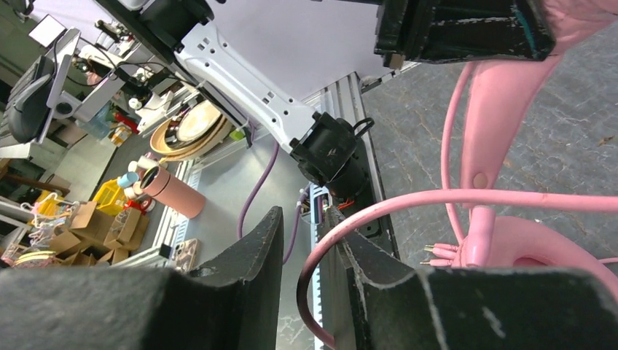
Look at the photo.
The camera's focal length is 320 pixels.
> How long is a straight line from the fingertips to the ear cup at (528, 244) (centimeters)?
13.2 cm
